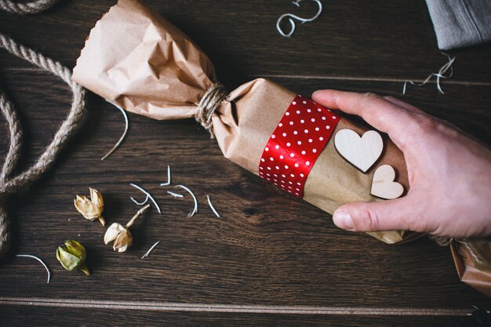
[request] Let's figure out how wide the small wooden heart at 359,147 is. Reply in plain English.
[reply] Roughly 38 millimeters.
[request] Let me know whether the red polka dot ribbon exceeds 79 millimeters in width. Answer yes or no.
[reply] No.
